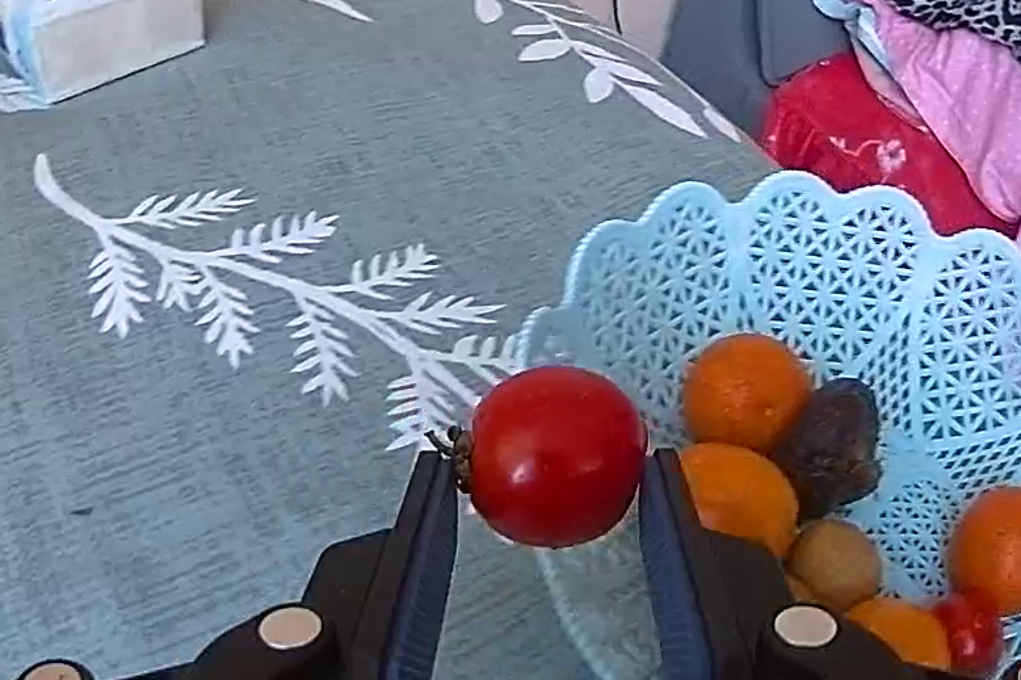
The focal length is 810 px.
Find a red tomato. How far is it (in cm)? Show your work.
Location: (557, 473)
Edges: (530, 546), (575, 367)
Span in pixels = √((575 − 530)² + (546 − 367)²) = 185 px
Physical span ≈ 2.8 cm
Depth = focal length × physical span ÷ span in pixels = 810 × 2.8 ÷ 185 = 12.3 cm
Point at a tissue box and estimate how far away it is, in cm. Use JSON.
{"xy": [79, 15], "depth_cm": 29.8}
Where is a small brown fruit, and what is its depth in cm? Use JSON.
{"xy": [832, 563], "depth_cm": 19.2}
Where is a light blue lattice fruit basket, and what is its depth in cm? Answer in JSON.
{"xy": [950, 307], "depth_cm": 26.3}
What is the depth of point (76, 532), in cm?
18.0
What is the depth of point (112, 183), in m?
0.28
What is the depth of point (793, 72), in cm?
148.8
